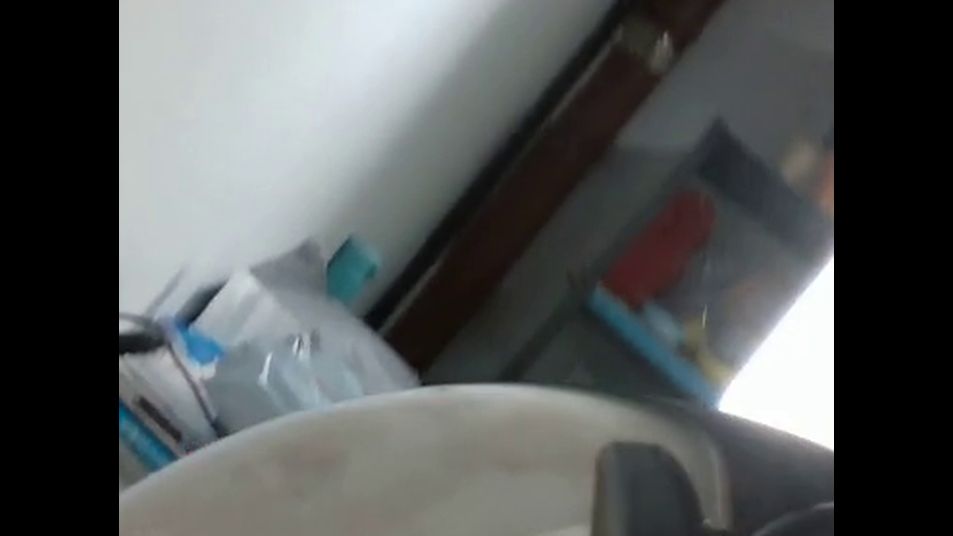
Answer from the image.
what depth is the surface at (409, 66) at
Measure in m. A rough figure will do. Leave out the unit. 1.5
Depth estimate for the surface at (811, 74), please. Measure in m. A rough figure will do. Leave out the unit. 2.9
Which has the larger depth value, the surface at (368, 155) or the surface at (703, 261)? surface at (703, 261)
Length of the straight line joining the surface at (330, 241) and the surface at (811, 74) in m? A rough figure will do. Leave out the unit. 1.5
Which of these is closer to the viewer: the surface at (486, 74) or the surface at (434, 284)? surface at (486, 74)
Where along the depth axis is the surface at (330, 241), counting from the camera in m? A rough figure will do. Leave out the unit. 1.8
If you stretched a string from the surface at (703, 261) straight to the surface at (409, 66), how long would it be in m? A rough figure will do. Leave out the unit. 1.2
